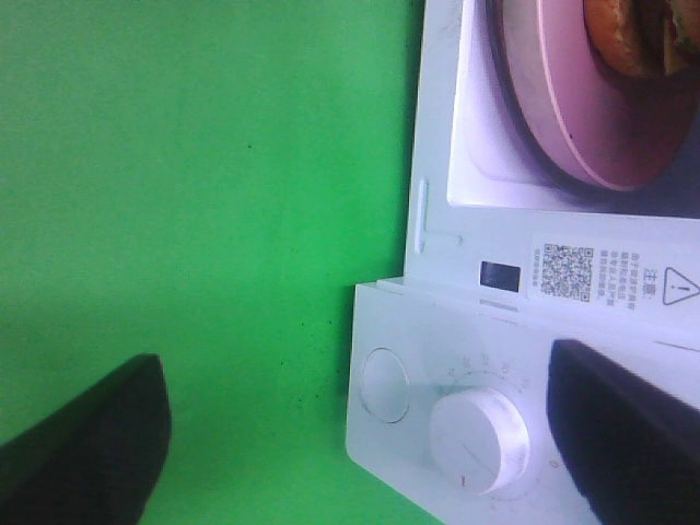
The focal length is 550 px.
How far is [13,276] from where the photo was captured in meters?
0.205

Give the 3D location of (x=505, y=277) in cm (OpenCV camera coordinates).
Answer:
(7.1, 1.6, 25.0)

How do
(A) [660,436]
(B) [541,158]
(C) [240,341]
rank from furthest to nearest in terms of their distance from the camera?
(B) [541,158]
(C) [240,341]
(A) [660,436]

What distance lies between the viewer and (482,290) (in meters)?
0.260

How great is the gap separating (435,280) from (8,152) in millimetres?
196

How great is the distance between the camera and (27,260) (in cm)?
20.7

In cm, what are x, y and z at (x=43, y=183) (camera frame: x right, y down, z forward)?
(-11.5, -2.2, 20.7)

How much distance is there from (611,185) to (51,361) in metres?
0.285

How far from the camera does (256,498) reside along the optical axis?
0.282 meters

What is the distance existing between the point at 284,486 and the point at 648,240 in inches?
8.46

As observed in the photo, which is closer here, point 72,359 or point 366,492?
point 72,359

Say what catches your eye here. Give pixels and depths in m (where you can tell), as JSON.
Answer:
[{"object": "round button", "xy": [384, 385], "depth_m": 0.272}, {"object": "white knob", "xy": [479, 436], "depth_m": 0.206}, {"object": "plate", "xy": [570, 121]}, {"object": "burger", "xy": [640, 39], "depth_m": 0.310}]

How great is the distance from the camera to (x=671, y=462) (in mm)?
80

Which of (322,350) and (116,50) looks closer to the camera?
(116,50)

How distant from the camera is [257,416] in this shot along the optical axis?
27.9 cm

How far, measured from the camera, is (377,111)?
0.305m

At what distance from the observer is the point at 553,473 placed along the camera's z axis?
0.198 meters

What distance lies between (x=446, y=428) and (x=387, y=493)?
149mm
